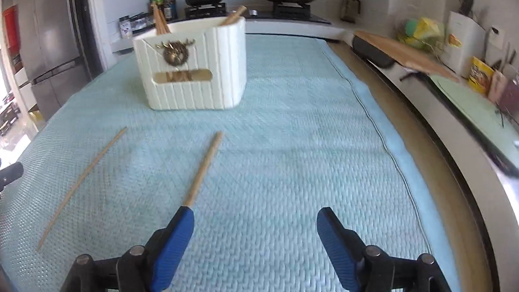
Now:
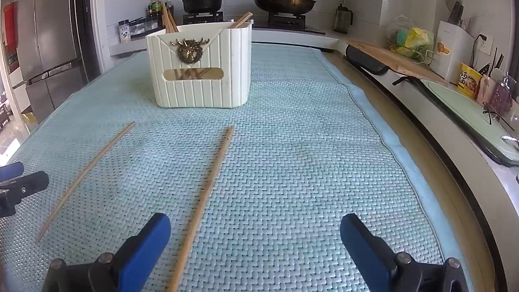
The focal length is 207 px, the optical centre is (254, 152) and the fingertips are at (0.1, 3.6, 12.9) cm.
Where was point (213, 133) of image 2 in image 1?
[201, 139]
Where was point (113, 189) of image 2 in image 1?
[102, 199]
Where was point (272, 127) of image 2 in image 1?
[263, 131]
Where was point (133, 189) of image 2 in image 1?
[120, 200]
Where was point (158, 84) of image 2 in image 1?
[148, 87]
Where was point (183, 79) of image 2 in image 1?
[173, 81]
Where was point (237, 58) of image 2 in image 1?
[225, 59]
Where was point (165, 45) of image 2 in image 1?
[151, 48]
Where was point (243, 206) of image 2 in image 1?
[223, 222]
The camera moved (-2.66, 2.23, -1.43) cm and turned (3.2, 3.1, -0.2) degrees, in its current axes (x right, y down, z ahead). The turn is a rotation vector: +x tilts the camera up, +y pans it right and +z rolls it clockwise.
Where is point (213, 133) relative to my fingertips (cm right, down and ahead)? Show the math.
In image 1: (201, 139)
Lens distortion: small
Without the rotation = (201, 139) rotated by (-3.2, -3.1, 0.2) degrees = (189, 150)
Parallax in x = 189 - 213 = -24 px
Pixels from centre = 189 - 254 = -65 px
Depth = (focal length * move right - pixels from centre * move ahead) / parallax = (207 * (-2.66) - (-65) * (-1.43)) / (-24) = (-550.62 - 92.95) / (-24) = -643.57 / (-24) = 26.8 cm
Right of the camera: about -5.5 cm
Down from the camera: about -2.6 cm
Offset = (right, down, depth) - fingertips = (-5.5, -2.6, 26.8) - (0.1, 3.6, 12.9) = (-5.6, -6.2, 13.9) cm
Is that point where the fingertips would close? no
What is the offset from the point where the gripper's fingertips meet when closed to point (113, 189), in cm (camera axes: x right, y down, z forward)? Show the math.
In image 1: (102, 199)
Lens distortion: too large to triangulate
Depth by eye: about 18.1 cm
Right of the camera: about -15.1 cm
Down from the camera: about 3.9 cm
Offset = (right, down, depth) - fingertips = (-15.1, 3.9, 18.1) - (0.1, 3.6, 12.9) = (-15.2, 0.3, 5.2) cm
Is that point where the fingertips would close? no
